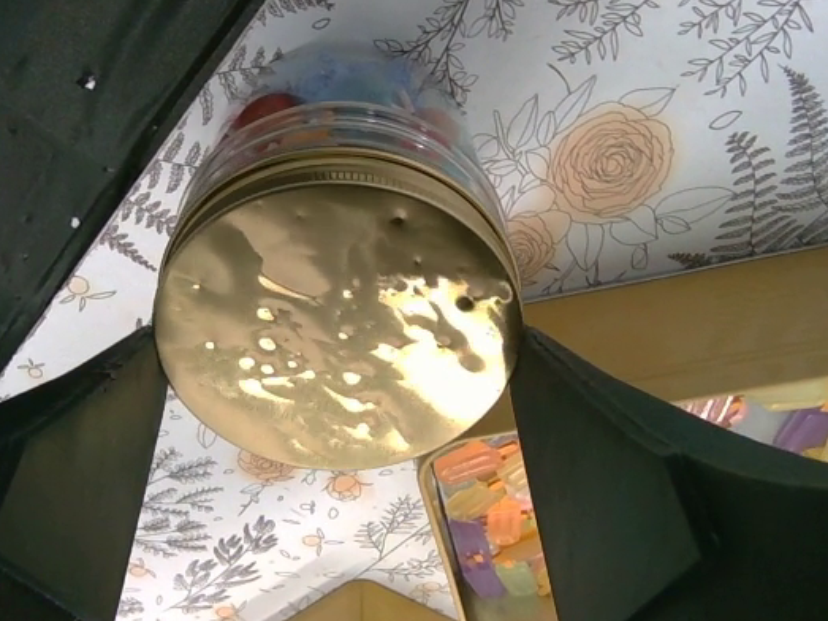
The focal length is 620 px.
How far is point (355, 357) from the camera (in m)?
0.136
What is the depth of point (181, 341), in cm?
13.4
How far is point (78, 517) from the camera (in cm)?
9.6
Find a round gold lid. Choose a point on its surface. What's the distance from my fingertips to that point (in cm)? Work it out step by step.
Where the fingertips would meet: pixel (341, 340), depth ≈ 14.9 cm
Round gold lid: pixel (338, 320), depth ≈ 13.1 cm
Ahead = object depth − fingertip depth = 13.1 − 14.9 = -1.8 cm
Right of the fingertips ≈ -0.1 cm
Down from the fingertips ≈ -0.7 cm
Total distance = √(ahead² + right² + down²) = √((-1.8)² + (-0.1)² + (-0.7)²) = 1.9 cm
